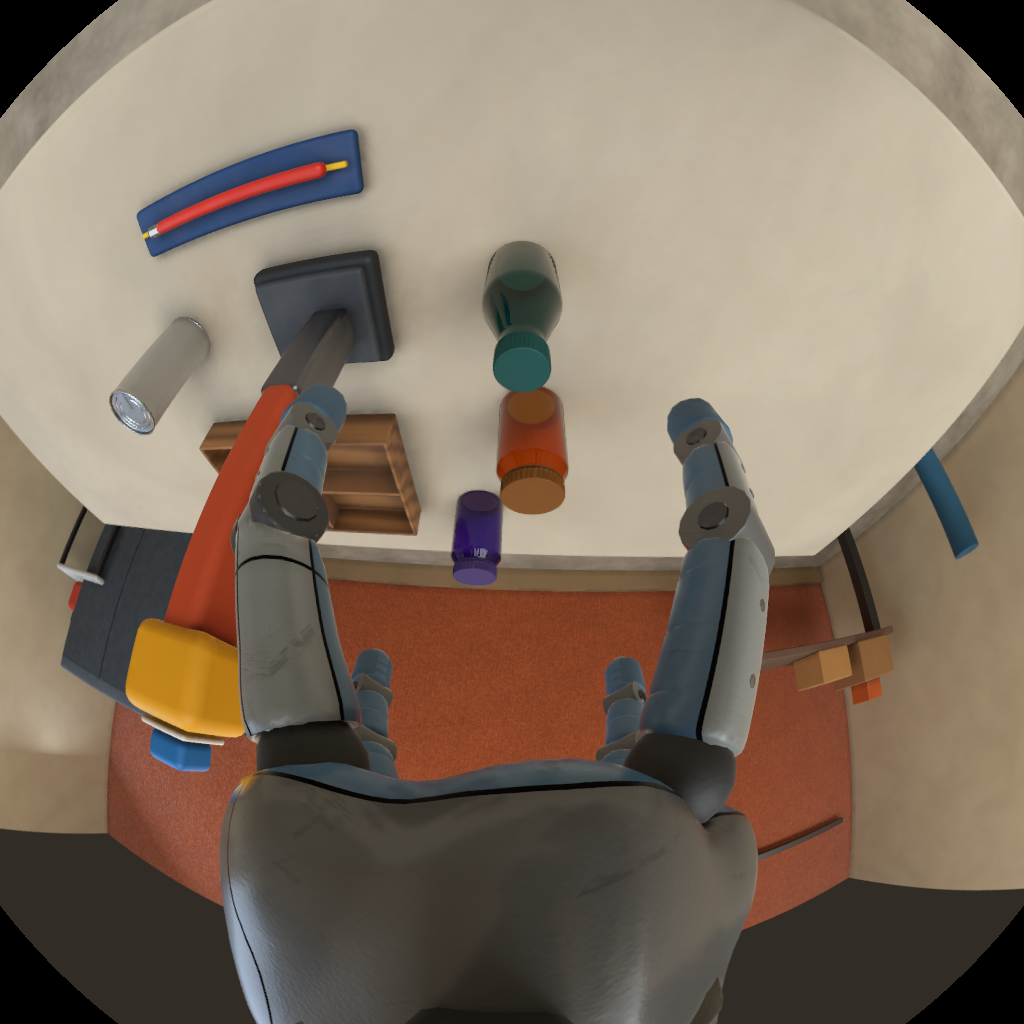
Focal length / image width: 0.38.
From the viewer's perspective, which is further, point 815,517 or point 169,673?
point 815,517

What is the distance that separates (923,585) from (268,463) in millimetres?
3376

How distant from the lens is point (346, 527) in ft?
1.994

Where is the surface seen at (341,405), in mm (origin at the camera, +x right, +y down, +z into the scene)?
(-45, -28, 94)

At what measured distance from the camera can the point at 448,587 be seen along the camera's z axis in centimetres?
272.8

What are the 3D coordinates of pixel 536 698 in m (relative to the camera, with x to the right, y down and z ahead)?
(0.159, 1.211, 2.329)

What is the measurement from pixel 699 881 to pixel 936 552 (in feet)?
10.734

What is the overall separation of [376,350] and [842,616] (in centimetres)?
382.6

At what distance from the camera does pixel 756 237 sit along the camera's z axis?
241mm

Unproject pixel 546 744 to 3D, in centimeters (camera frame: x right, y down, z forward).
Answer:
(21.9, 147.5, 216.4)

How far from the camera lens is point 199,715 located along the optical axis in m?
0.119

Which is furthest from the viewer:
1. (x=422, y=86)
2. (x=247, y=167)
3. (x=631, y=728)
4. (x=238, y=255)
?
(x=238, y=255)

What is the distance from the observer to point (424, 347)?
37.5cm

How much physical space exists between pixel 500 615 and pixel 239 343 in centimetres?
247.4

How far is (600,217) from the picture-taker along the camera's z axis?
25.3 centimetres

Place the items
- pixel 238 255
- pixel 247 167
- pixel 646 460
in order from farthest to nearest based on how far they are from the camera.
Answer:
pixel 646 460
pixel 238 255
pixel 247 167

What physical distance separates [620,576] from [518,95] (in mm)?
2827

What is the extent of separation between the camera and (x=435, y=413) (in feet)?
1.497

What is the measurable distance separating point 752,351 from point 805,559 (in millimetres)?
3321

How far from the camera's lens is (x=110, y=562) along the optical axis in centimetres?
150.9

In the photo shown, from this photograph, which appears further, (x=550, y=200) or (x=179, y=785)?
(x=179, y=785)

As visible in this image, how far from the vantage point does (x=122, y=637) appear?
4.234 feet

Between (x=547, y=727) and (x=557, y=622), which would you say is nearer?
(x=547, y=727)
